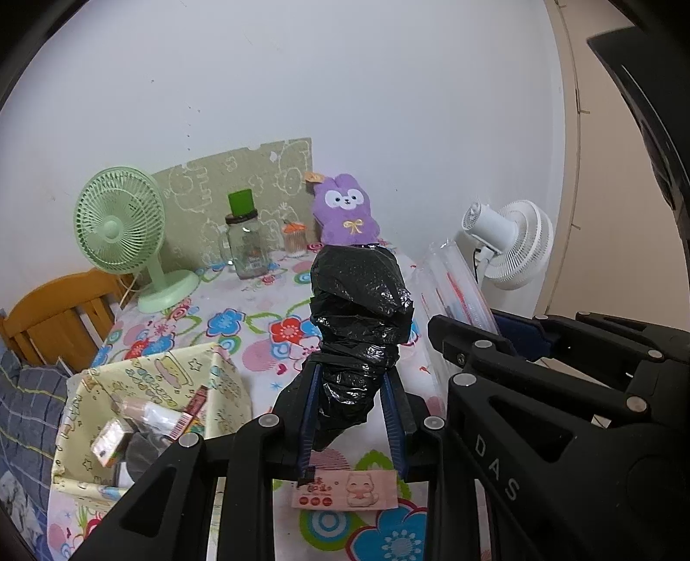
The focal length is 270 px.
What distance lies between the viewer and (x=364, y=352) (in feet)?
0.36

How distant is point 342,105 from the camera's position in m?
0.57

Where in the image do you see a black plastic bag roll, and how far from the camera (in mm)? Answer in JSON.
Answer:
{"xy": [358, 319], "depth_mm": 114}

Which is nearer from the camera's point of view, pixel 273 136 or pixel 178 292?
pixel 178 292

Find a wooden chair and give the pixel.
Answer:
[55,319]

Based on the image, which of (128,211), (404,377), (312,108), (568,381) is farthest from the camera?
(312,108)

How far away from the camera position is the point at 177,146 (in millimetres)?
497

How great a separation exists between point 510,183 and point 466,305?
95.4 cm

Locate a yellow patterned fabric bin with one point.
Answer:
(128, 415)

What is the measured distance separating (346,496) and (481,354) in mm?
185

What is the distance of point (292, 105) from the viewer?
0.54 meters

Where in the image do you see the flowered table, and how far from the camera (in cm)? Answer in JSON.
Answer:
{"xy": [241, 328], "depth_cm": 40.7}

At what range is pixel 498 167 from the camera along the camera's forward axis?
2.508 ft

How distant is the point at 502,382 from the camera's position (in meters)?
0.07

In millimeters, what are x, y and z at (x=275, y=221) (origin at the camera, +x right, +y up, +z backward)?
(-178, 155, -664)

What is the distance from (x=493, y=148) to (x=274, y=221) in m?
0.75

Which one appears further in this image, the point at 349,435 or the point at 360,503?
the point at 349,435

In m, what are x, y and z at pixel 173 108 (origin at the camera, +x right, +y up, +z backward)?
(-0.411, 0.427, -0.447)

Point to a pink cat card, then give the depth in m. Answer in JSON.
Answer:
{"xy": [345, 495], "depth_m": 0.172}

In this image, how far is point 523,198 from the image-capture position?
854 mm

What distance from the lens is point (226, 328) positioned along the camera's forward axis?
1.340 ft

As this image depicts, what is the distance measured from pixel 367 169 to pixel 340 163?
7.6cm
